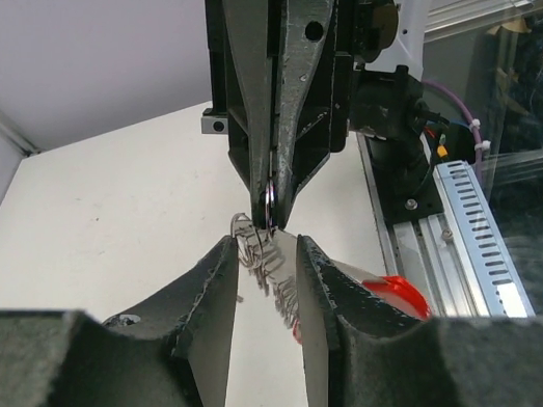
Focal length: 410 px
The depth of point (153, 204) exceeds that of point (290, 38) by 487 mm.
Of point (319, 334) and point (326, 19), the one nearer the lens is point (319, 334).
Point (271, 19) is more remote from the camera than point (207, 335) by 89 mm.
